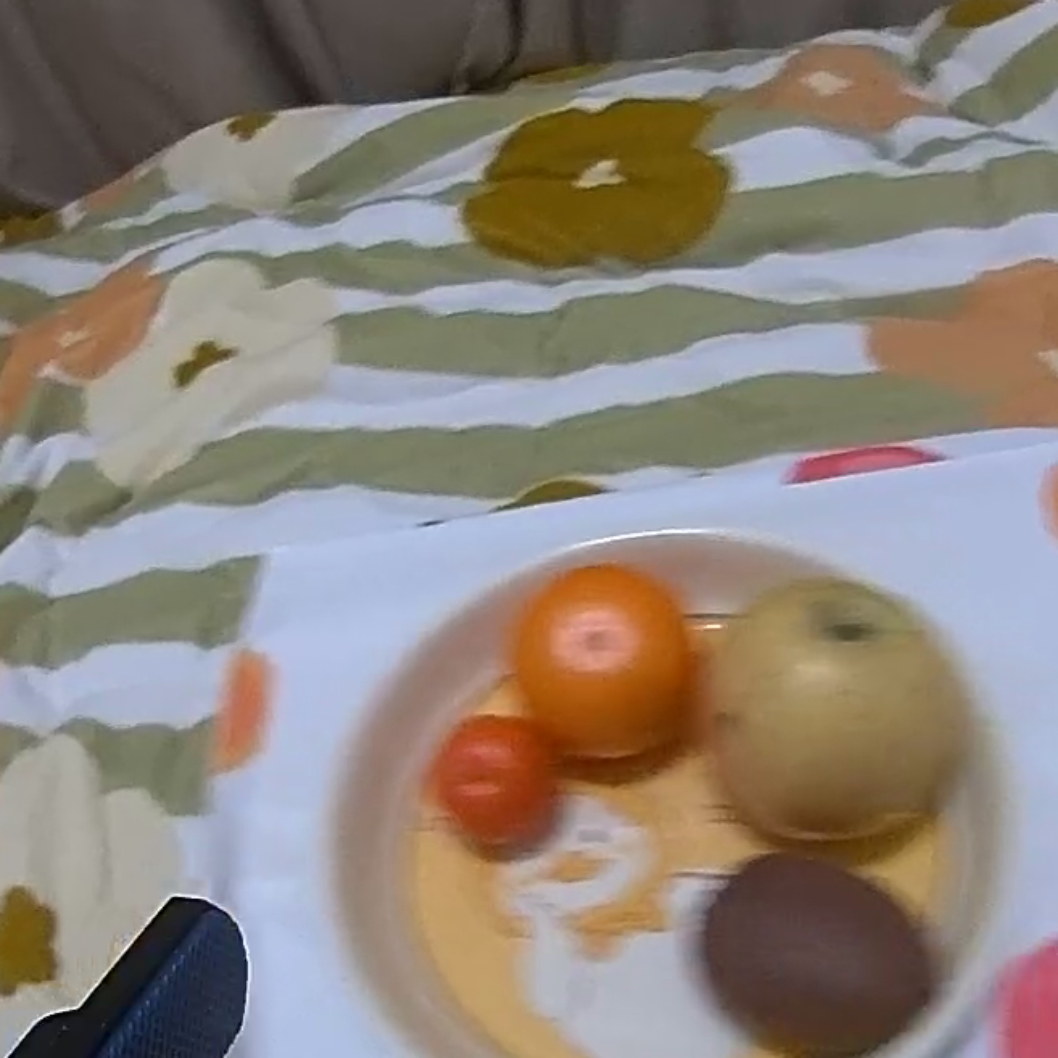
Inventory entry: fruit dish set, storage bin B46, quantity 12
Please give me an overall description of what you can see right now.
A round dish holding an orange fruit, a smaller red one, a large yellowish one and a dark brown oval item sits on a patterned cloth. The cloth has green and white stripes with big flowers, and there is dark draped fabric behind it. A dark gripper finger shows at the lower left, and the picture is somewhat blurry.
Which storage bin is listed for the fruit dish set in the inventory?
The fruit dish set is listed in storage bin B46.
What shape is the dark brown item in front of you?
It is a rounded oval, a bit like an egg.
How much jaw opening does the small tangerine seen at (496, 780) require? Answer in a sentence.
In reality, the small tangerine seen at (496, 780) is 4.0 cm wide.
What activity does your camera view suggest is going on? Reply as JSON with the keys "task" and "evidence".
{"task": "possibly picking or placing fruit-like items", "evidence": "a dark gripper finger is in view near a dish of round items"}
is the yellow apple seen at (843, 707) over 3 cm wide
Answer yes or no.
Yes
